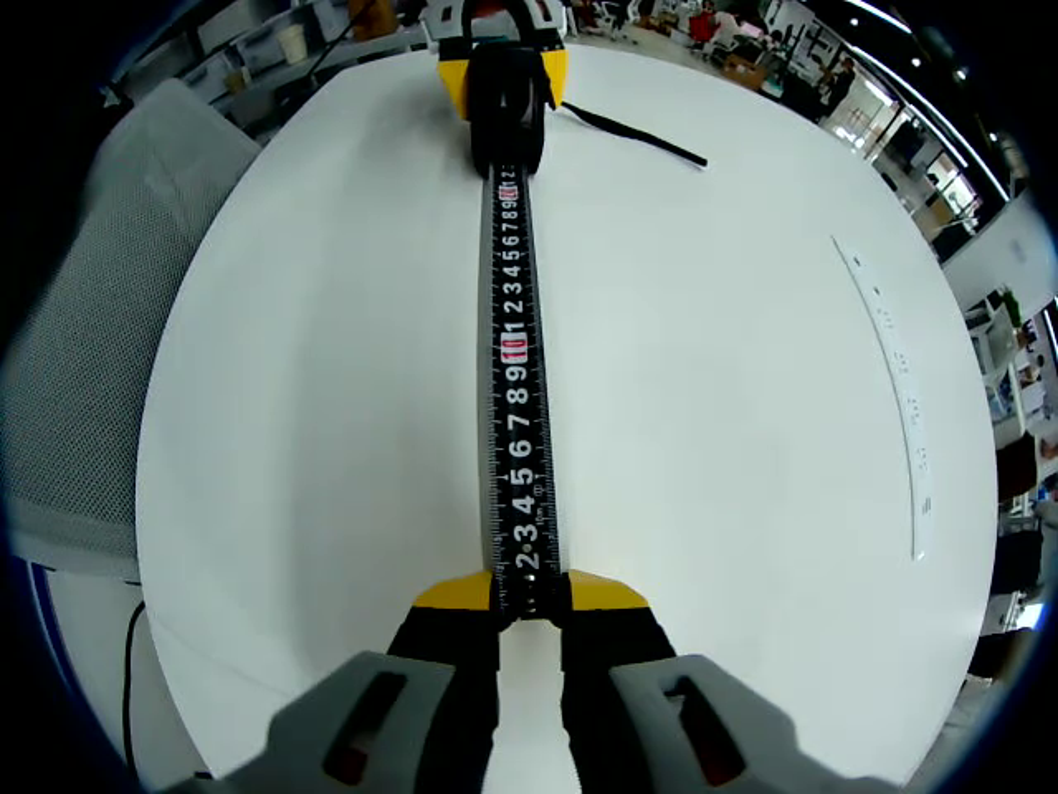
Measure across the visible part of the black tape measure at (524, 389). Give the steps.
Real size ~ 2.3 cm
Opposite edges: (486, 393), (547, 388)
Apparent size = sqrt((547 - 486)**2 + (393 - 388)**2) = 61 px
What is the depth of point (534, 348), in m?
0.136
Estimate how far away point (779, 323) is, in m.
0.166
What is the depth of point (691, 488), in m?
0.137
